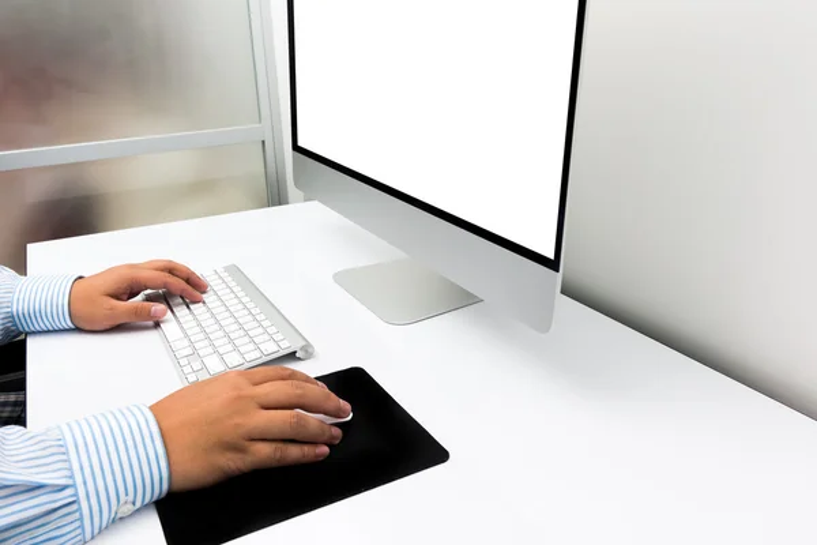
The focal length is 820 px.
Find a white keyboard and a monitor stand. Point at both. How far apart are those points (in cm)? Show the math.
White keyboard: at (226, 329), depth ~ 99.1 cm
Monitor stand: at (403, 292), depth ~ 111.9 cm
Offset across the image ~ 21.7 cm
Depth offset = 111.9 - 99.1 = 12.8 cm
Total distance = sqrt(offset across the image**2 + depth offset**2) = sqrt(21.7**2 + 12.8**2) = 25.2 cm
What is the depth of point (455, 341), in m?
0.998
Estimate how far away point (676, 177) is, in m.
0.981
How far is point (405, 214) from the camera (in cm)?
102.2
